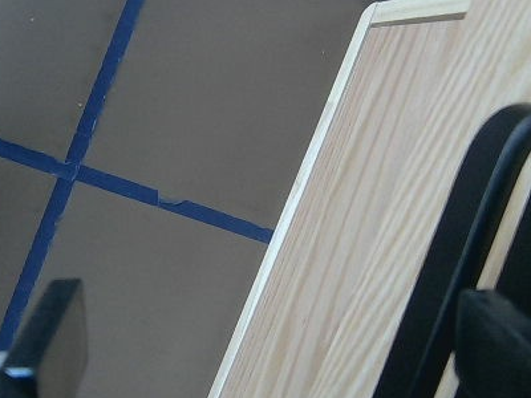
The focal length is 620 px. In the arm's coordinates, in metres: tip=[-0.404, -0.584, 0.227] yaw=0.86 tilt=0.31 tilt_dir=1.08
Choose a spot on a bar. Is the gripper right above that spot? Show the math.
Bar: pixel (485, 222)
Where the gripper would land: (143, 163)
Gap right in the image ≈ 0.038 m
Gap up in the image ≈ 0.025 m (measured parallel to the ground, though from here the point appears below the landing spot)
Image right, in the arm's axes = (cos(yaw), sin(yaw)) = (cos(0.86), sin(0.86)) = (0.652, 0.758)
Image up, in the arm's axes = (-sin(yaw), cos(yaw)) = (-0.758, 0.652)
Move = gap right · image right + gap up · image up = 0.038 · (0.652, 0.758) + 0.025 · (-0.758, 0.652) = (0.006, 0.045) m
New position = tip + move = (-0.404, -0.584) + (0.006, 0.045) = (-0.398, -0.539) m
Length of the move = √(0.006² + 0.045²) = 0.045 m
Lined up (within 0.02 m)? 0.045 ≥ 0.02, so no
